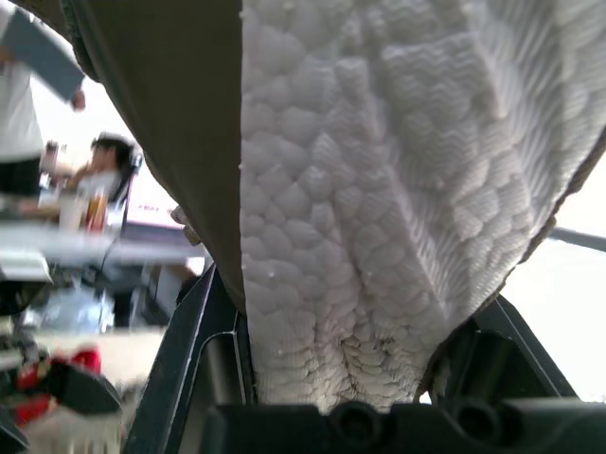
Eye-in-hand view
Who's farther from the camera here, point (60, 382) or point (381, 221)?
A: point (381, 221) B: point (60, 382)
B: point (60, 382)
Where along the depth axis is point (303, 68), counting from the camera?
A: 11.4 centimetres B: 5.7 centimetres
B: 5.7 centimetres
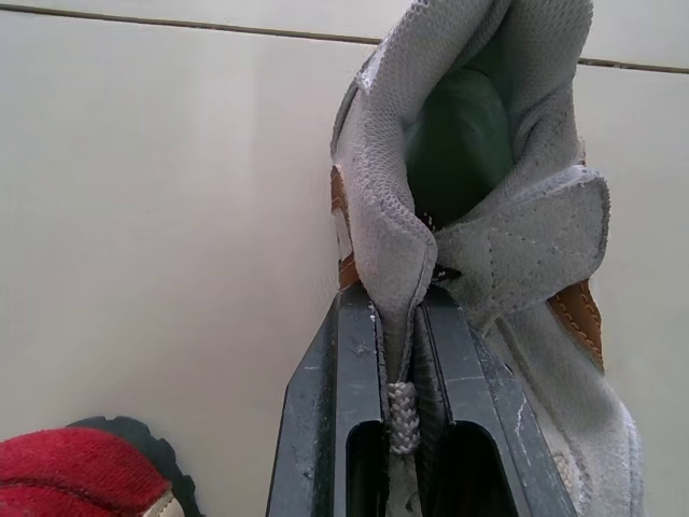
Who's farther from the camera here, point (236, 262) or point (337, 161)?
A: point (236, 262) B: point (337, 161)
A: point (236, 262)
Where along the depth axis is point (337, 135), counting from the camera?
A: 17.0 centimetres B: 9.5 centimetres
B: 9.5 centimetres
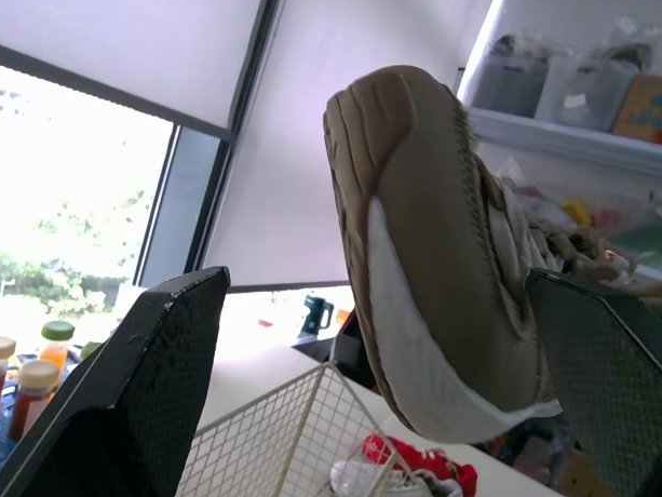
Who's farther from the camera here, point (273, 11) or point (562, 307)?
A: point (273, 11) B: point (562, 307)
A: point (273, 11)
Where along the depth axis is point (148, 103), counting from the camera?
A: 44.1 centimetres B: 180.5 centimetres C: 89.2 centimetres D: 365.1 centimetres
C: 89.2 centimetres
